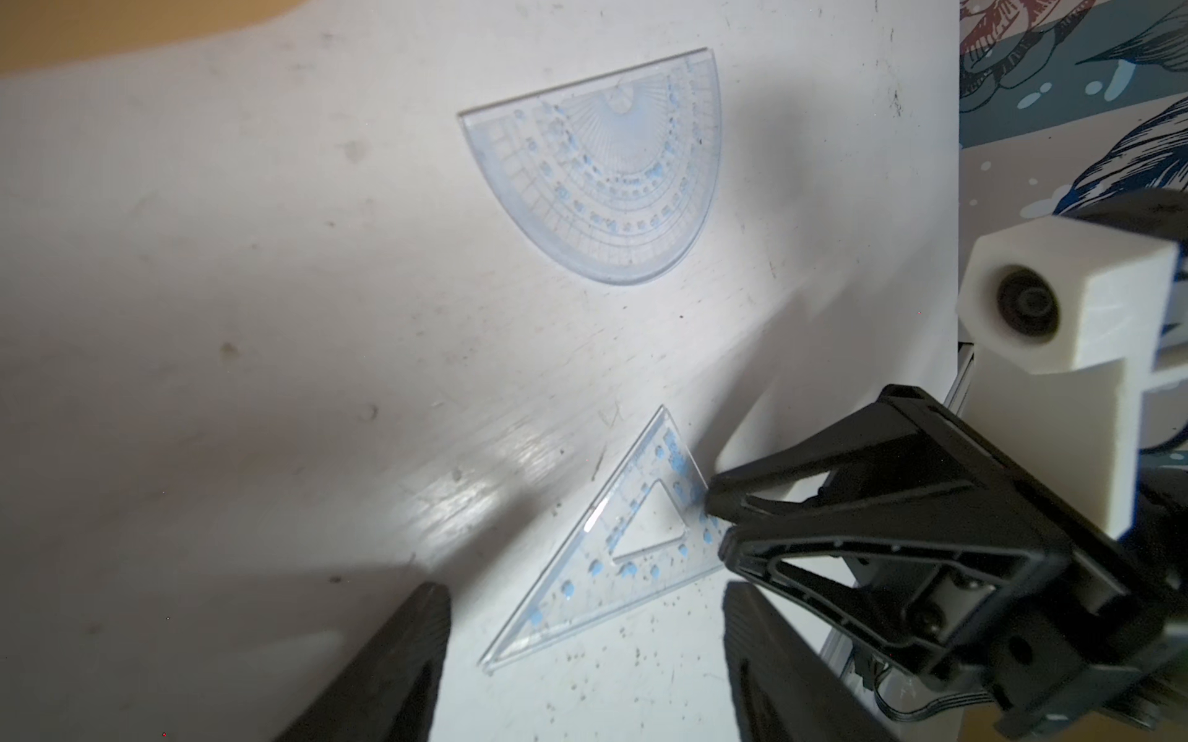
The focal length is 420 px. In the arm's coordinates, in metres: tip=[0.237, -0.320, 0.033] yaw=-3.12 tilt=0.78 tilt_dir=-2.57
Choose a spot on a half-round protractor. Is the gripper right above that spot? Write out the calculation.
Half-round protractor: pixel (612, 179)
Going straight down, the gripper lands at: (528, 553)
Error right in the image ≈ 0.030 m
Error up in the image ≈ 0.099 m
Image right, in the arm's axes = (cos(yaw), sin(yaw)) = (cos(-3.12), sin(-3.12)) = (-1.000, -0.022)
Image up, in the arm's axes = (-sin(yaw), cos(yaw)) = (0.022, -1.000)
Move = error right × image right + error up × image up = 0.030 × (-1.000, -0.022) + 0.099 × (0.022, -1.000) = (-0.028, -0.100) m
Goal = tip + move = (0.237, -0.320) + (-0.028, -0.100) = (0.209, -0.420) m
Distance to move = √((-0.028)² + (-0.100)²) = 0.104 m
Lined up (within 0.02 m)? 0.104 ≥ 0.02, so no
